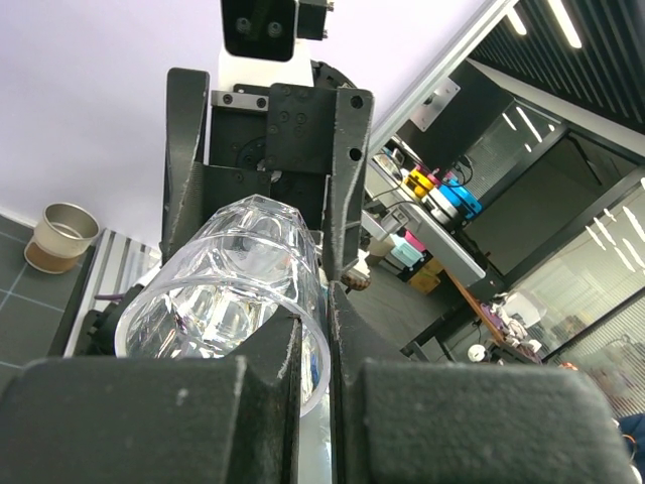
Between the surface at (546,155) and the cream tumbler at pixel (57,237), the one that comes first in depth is the cream tumbler at pixel (57,237).
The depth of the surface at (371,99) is 22cm.
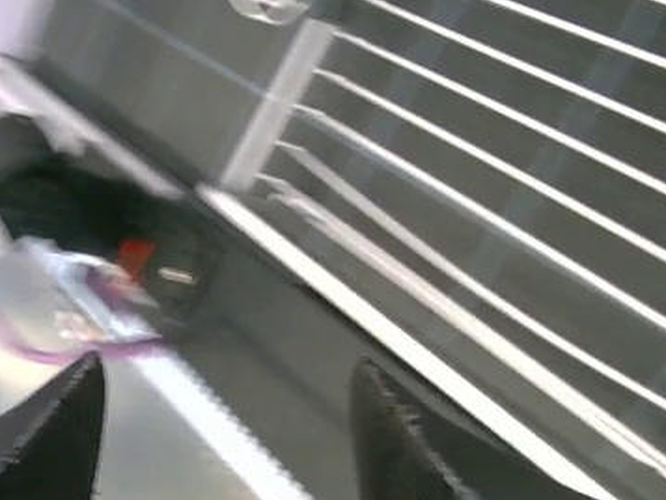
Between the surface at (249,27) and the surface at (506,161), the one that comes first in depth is the surface at (506,161).
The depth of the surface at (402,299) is 44cm.
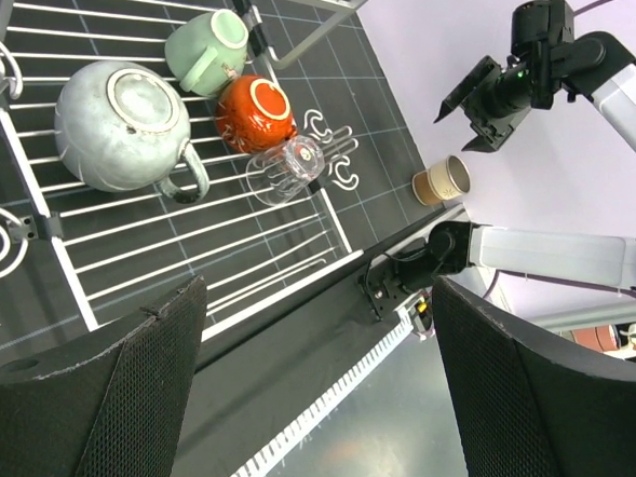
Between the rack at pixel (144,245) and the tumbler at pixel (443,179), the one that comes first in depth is the rack.
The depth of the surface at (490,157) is 82cm.
